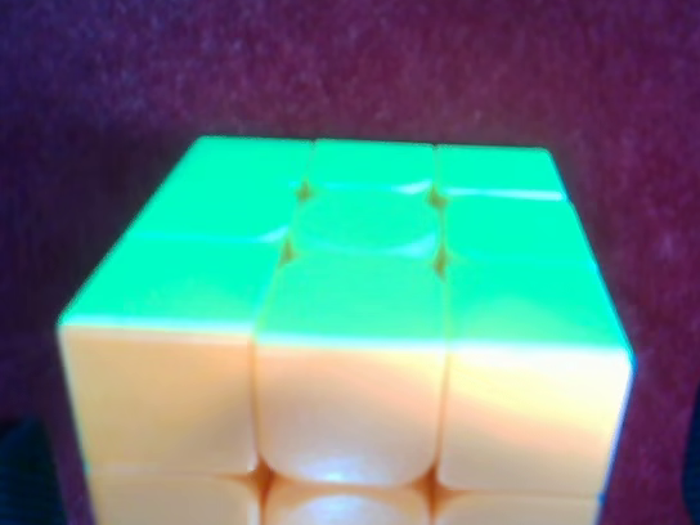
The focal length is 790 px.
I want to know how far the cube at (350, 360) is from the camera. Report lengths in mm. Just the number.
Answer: 79
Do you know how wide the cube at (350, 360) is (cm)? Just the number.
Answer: 1.9
